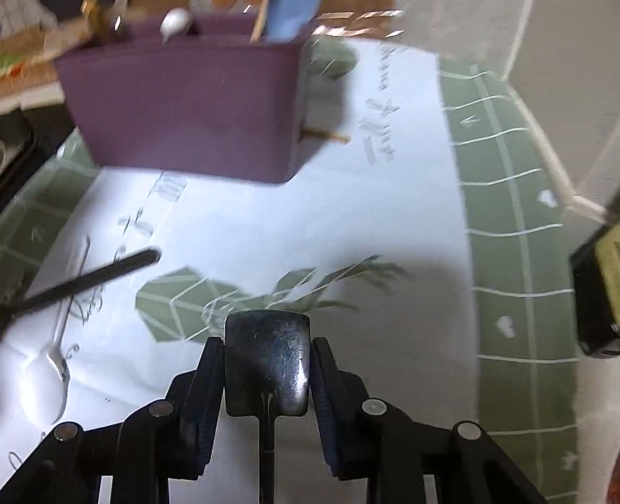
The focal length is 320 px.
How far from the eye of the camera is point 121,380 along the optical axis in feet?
0.461

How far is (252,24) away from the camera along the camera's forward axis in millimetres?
193

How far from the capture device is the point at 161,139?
7.94 inches

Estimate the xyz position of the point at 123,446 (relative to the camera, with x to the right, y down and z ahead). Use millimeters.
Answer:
(-40, 44, 54)

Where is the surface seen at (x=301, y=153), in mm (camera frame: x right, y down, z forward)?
(-6, -78, 251)

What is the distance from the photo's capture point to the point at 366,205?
0.226 m

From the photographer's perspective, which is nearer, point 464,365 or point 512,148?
point 464,365

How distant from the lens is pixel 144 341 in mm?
155

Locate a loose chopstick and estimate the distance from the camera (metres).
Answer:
[326,135], 0.266 metres

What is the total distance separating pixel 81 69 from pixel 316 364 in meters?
0.229

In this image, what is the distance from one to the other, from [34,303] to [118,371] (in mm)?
86

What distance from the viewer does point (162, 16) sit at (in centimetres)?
19.2

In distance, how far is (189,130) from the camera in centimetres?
19.3

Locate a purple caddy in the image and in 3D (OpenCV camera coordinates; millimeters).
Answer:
(184,111), at (-77, -91, 180)

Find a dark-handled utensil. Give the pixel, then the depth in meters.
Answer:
(84, 279), 0.171 meters

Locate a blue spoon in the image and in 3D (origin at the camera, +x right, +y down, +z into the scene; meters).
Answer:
(290,6), at (-0.007, -0.171, 0.177)

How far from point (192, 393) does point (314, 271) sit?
4.82 inches

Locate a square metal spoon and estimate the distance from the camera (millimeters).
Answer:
(268,363), 104 millimeters

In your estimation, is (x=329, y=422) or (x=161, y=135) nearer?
(x=329, y=422)

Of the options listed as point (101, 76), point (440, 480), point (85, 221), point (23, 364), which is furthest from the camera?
point (85, 221)

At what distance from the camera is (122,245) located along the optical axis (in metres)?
0.189

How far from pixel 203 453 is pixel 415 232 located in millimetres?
191
